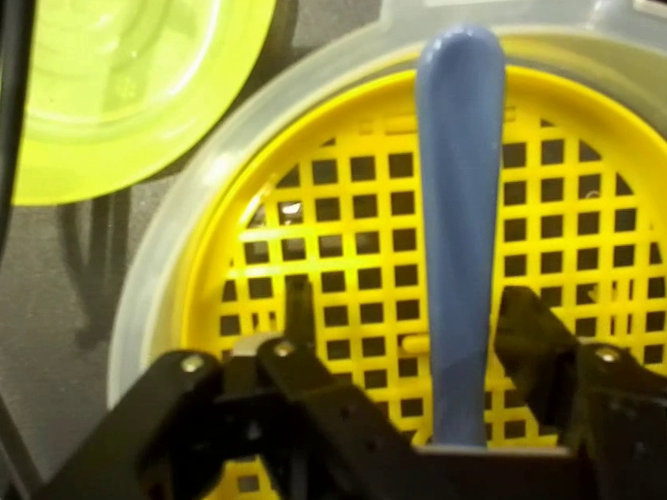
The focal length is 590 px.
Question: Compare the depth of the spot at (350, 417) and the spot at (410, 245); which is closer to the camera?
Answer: the spot at (350, 417)

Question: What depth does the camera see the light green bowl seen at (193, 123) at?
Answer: about 15.0 cm

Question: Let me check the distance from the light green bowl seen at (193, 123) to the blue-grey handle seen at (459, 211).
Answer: about 7.0 cm

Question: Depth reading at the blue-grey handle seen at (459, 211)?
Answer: about 13.1 cm

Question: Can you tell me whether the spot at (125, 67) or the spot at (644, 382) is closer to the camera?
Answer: the spot at (644, 382)

